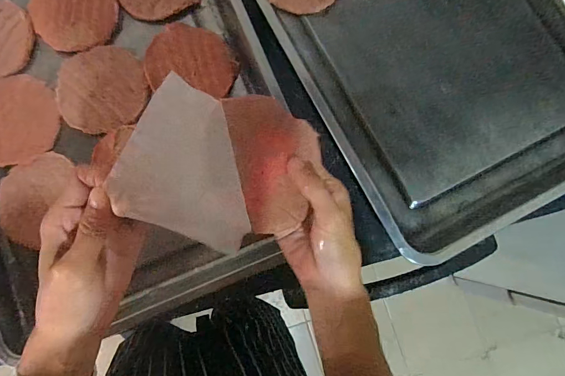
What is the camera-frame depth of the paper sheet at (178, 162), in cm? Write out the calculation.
Edge pixels: (192, 86), (119, 217)
Actual span across the view ≈ 11.1 cm
Span in the image = √((192 - 119)² + (217 - 86)²) = 150 px
Focal length ≈ 360 px
Depth = focal length · actual span / span in the image = 360 · 11.1 / 150 = 26.6 cm
